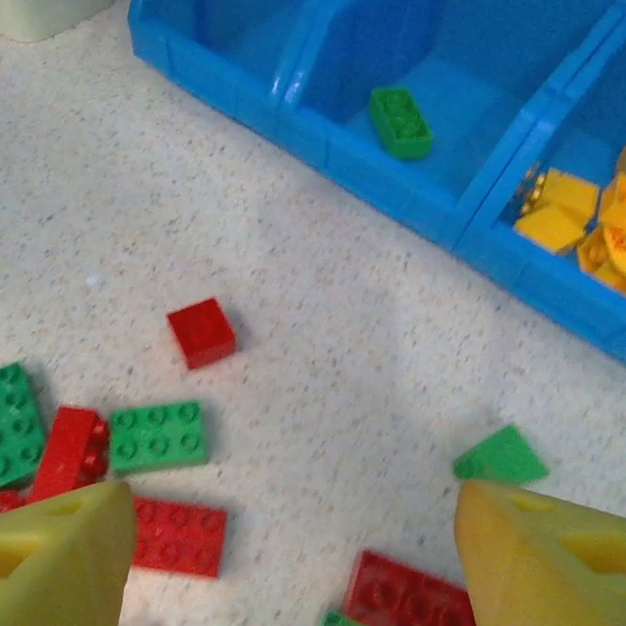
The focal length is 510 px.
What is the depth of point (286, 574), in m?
0.26
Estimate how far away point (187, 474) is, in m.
0.28
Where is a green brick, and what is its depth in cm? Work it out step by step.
Location: (153, 437)
Edges: (110, 443), (204, 431)
Span in the image = sqrt((204 - 110)**2 + (443 - 431)**2) = 95 px
Actual span ~ 4.8 cm
Distance from the camera = focal length * actual span / span in the image = 510 * 4.8 / 95 = 25.8 cm
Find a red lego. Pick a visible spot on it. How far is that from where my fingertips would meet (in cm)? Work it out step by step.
Where the fingertips would meet: at (295, 507), depth ~ 9.3 cm
Red lego: at (205, 338), depth ~ 29.5 cm
Forward = object depth - fingertip depth = 29.5 - 9.3 = 20.2 cm
Right of the fingertips ~ -4.9 cm
Down from the fingertips ~ -2.3 cm
Total distance = sqrt(forward**2 + right**2 + down**2) = sqrt(20.2**2 + (-4.9)**2 + (-2.3)**2) = 20.9 cm
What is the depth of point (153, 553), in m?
0.24
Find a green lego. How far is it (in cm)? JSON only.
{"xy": [3, 414], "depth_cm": 26.5}
